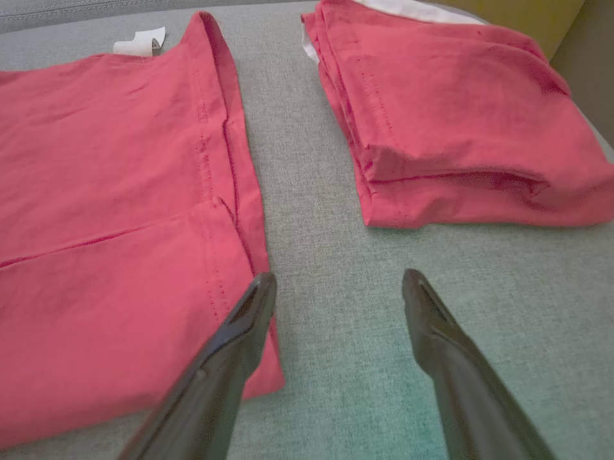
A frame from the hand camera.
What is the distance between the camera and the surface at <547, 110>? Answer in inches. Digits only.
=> 7.2
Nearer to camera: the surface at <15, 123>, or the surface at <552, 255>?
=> surface at <552, 255>
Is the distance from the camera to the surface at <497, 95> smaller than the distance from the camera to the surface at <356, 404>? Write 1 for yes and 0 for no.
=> 0
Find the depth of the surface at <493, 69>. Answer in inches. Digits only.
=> 6.8
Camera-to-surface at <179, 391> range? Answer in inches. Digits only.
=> 2.5
